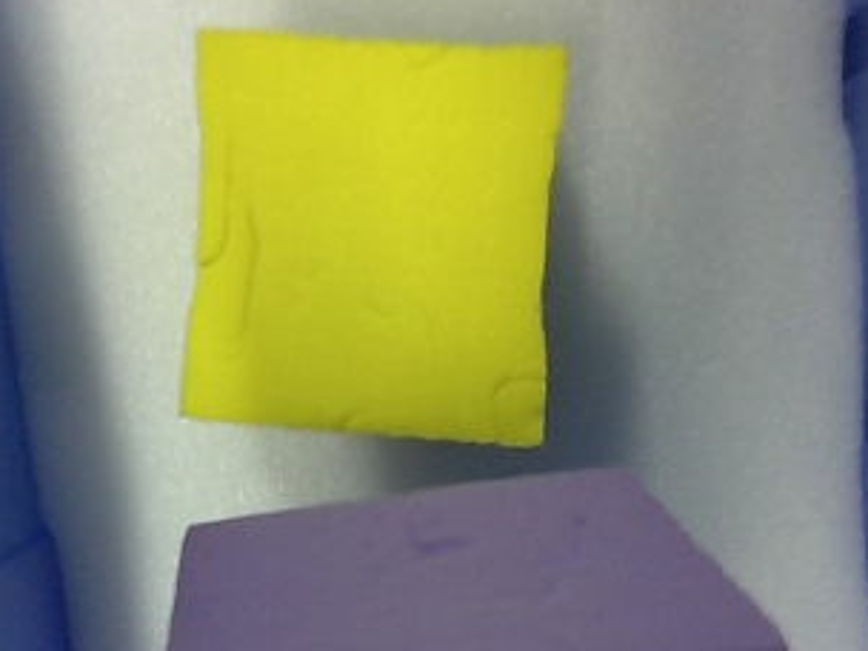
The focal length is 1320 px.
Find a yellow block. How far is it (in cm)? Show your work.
Pixel: (378, 172)
Edge pixels: (363, 428), (382, 40)
Span in pixels = √((382 - 363)² + (428 - 40)²) = 388 px
Physical span ≈ 6.0 cm
Depth = focal length · physical span / span in pixels = 1320 · 6.0 / 388 = 20.4 cm
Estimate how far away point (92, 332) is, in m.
0.270
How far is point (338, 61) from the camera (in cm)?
20.3
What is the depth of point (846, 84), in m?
0.259
